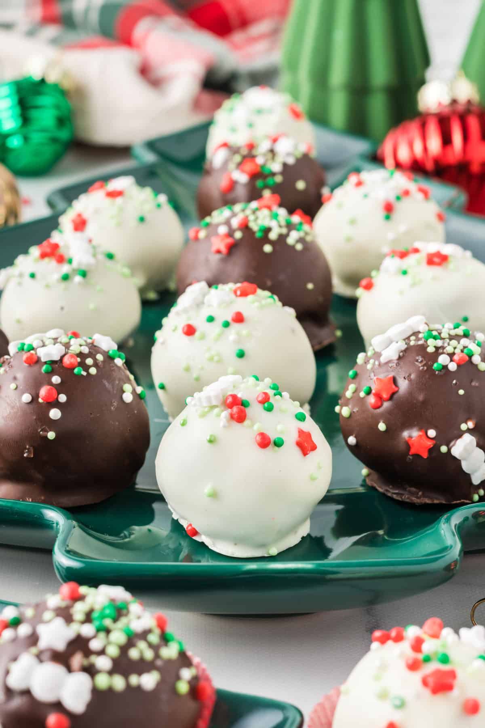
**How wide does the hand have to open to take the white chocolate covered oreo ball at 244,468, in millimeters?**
38 millimeters

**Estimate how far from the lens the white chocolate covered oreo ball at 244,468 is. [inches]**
12.1 inches

